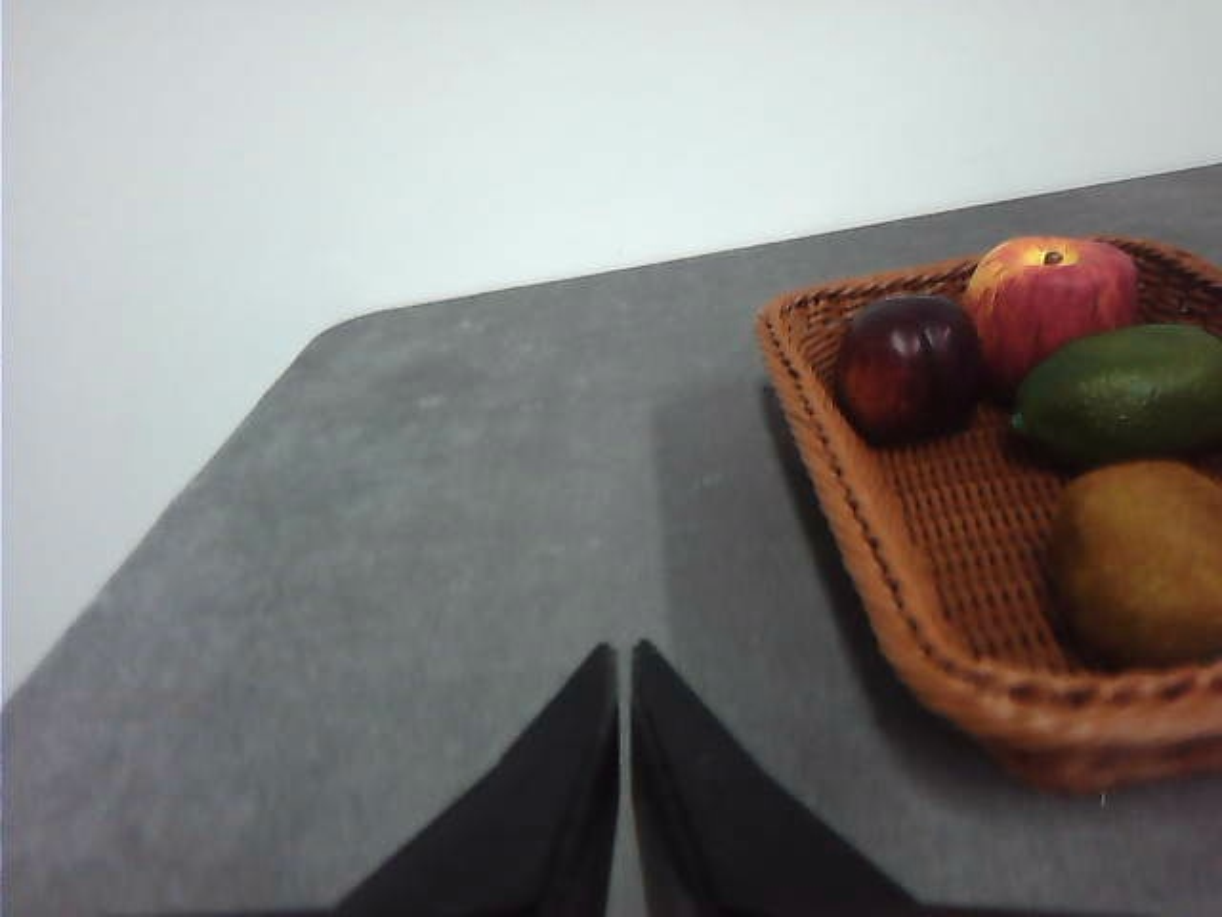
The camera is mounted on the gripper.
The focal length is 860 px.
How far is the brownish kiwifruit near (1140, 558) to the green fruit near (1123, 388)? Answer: 9.8 cm.
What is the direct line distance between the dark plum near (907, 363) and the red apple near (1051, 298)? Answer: 6.4 cm.
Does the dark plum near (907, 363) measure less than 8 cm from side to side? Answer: Yes.
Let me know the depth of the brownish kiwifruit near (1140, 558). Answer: 24.3 cm.
